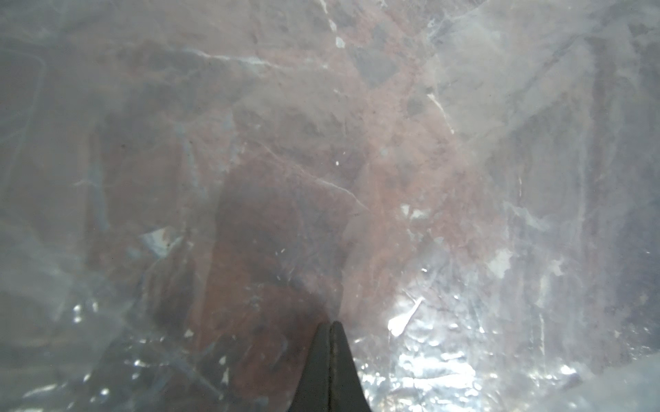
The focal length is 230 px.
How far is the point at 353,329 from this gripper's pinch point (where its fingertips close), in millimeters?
12

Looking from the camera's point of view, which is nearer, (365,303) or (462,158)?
(365,303)

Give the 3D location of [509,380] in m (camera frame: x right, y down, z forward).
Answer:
(0.099, 0.090, 0.126)

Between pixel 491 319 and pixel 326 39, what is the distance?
0.166 metres

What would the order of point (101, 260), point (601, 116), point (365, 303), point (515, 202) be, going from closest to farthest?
point (101, 260)
point (365, 303)
point (515, 202)
point (601, 116)

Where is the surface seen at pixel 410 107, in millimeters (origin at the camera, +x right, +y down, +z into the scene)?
(46, -50, 129)

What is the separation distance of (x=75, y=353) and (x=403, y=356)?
122 mm

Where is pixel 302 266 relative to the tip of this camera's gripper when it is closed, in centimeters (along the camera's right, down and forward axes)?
(-1.1, -2.6, 0.3)

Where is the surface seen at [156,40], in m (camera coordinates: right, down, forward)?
(-0.069, -0.061, 0.092)

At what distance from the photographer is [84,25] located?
0.278 ft

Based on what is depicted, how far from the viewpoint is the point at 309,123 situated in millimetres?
108

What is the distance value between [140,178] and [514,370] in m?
0.203

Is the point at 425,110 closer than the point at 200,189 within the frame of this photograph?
No

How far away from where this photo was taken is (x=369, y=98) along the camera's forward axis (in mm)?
120

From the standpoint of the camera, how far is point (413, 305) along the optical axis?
11.3 centimetres

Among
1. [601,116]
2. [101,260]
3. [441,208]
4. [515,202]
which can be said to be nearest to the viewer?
[101,260]

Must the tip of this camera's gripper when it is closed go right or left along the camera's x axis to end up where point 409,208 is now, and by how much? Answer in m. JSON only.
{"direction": "right", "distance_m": 0.042}

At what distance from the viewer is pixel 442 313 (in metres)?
0.118

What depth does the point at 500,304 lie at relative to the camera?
131 millimetres

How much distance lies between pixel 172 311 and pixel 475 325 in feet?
0.468

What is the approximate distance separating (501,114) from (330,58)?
0.396 ft

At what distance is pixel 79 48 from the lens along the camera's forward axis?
8.3 centimetres

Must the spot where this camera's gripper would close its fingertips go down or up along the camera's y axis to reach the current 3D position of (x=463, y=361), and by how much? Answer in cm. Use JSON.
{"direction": "down", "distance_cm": 2.5}

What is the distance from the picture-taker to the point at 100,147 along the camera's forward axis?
8.1cm

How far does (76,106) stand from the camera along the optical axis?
81 millimetres

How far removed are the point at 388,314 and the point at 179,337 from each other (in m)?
0.085

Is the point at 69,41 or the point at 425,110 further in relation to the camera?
the point at 425,110
